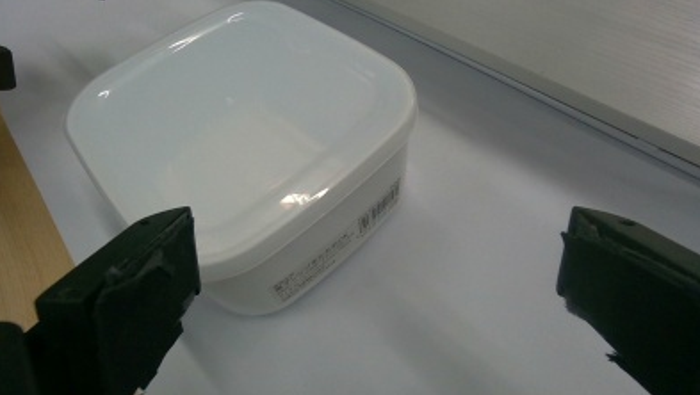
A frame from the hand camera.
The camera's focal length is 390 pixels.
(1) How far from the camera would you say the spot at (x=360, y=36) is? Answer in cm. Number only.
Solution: 27.2
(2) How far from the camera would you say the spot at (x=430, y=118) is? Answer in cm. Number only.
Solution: 22.2
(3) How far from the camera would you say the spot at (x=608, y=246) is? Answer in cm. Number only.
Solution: 7.7
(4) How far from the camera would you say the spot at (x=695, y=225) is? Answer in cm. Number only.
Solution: 17.0
